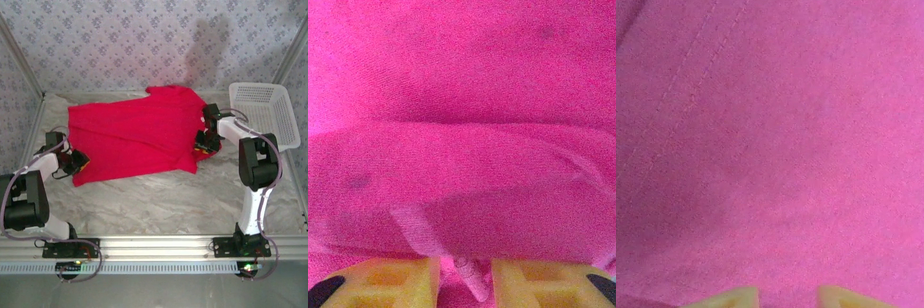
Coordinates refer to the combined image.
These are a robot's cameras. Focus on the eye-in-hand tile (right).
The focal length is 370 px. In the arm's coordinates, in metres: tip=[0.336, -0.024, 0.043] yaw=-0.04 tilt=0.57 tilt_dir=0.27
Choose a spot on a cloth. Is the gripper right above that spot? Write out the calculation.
Cloth: at (853, 128)
Spot straight below the gripper: (735, 252)
Offset right in the image ≈ 0.046 m
Offset up in the image ≈ 0.036 m
Image right, in the arm's axes = (cos(yaw), sin(yaw)) = (cos(-0.04), sin(-0.04)) = (0.999, -0.040)
Image up, in the arm's axes = (-sin(yaw), cos(yaw)) = (0.040, 0.999)
Move = offset right × image right + offset up × image up = 0.046 × (0.999, -0.040) + 0.036 × (0.040, 0.999) = (0.047, 0.034) m
New position = tip + move = (0.336, -0.024) + (0.047, 0.034) = (0.383, 0.010) m
Length of the move = √(0.047² + 0.034²) = 0.058 m
Lined up (within 0.02 m)? 0.058 ≥ 0.02, so no
